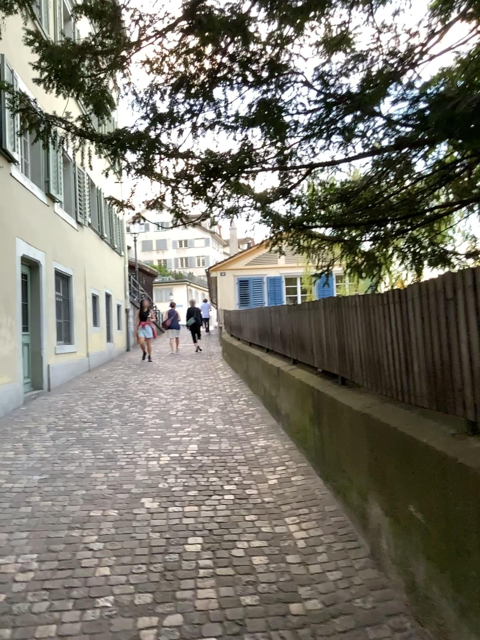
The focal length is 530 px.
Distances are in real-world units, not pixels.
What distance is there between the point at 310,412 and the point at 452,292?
2.36 m

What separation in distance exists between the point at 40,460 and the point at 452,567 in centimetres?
377

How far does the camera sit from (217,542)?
10.4 ft

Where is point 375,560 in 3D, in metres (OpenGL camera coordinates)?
(0.70, -1.28, -2.76)

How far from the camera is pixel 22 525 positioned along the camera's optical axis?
340 centimetres

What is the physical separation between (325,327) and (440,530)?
2343mm

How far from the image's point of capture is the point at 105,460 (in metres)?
4.72

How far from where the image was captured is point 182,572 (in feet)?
9.23

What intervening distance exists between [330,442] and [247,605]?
1434 mm

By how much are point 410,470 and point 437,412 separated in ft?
0.91

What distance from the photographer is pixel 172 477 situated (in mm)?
4289

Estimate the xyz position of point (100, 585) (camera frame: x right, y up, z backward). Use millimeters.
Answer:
(-700, -1371, -2684)

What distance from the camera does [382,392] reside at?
120 inches

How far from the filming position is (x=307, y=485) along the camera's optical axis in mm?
3996

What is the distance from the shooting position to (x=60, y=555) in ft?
9.82

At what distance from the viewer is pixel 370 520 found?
288 centimetres

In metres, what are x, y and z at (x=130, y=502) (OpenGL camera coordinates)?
(-0.77, -1.35, -3.78)
